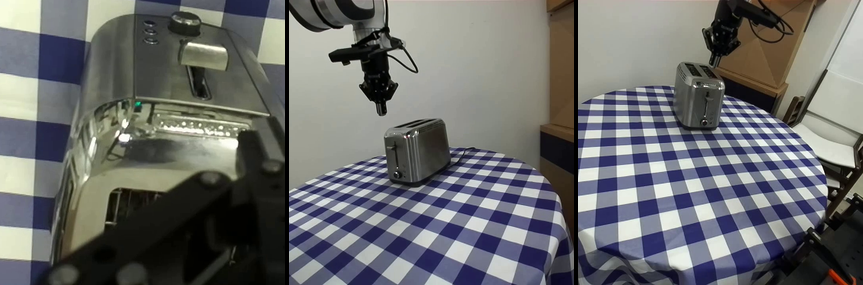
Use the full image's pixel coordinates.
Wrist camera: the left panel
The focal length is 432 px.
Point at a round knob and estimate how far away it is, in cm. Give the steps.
Position in the image: (185, 24)
Endpoints: (170, 21), (200, 26)
Apparent size = sqrt((200 - 170)**2 + (26 - 21)**2) = 30 px
Actual size ~ 2.4 cm
Depth = focal length * actual size / apparent size = 432 * 2.4 / 30 = 34.6 cm
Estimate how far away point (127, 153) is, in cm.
23.0
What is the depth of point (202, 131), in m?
0.236
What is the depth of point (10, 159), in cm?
42.9
